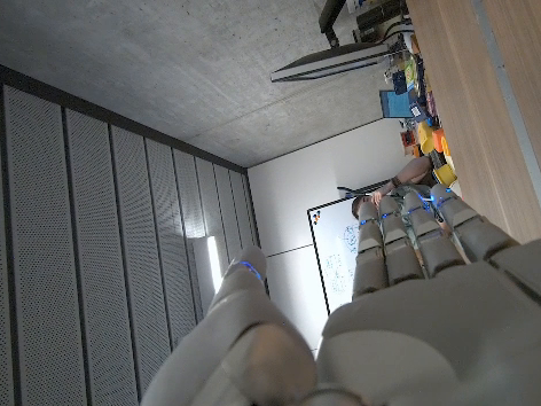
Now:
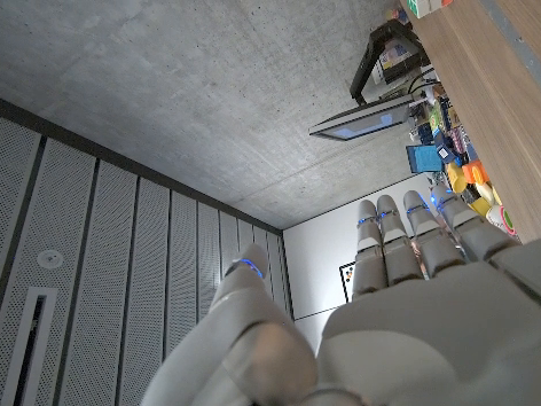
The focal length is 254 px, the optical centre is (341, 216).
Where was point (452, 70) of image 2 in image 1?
[431, 42]
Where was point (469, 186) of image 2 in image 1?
[438, 153]
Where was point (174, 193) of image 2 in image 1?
[114, 127]
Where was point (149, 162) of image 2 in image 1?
[73, 89]
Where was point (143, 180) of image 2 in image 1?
[70, 112]
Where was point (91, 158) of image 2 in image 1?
out of view
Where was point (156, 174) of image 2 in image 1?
[86, 105]
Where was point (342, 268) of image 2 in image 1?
[310, 211]
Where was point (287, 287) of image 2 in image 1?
[254, 227]
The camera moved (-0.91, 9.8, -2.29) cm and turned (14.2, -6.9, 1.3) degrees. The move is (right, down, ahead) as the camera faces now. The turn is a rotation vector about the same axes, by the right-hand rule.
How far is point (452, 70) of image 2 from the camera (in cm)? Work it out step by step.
Match in image 1: (431, 42)
Lens distortion: small, but non-square pixels can throw off triangulation
Depth ≈ 49.5 cm
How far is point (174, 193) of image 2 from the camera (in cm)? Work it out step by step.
Match in image 1: (114, 127)
Lens distortion: small, but non-square pixels can throw off triangulation
Depth ≈ 172.7 cm
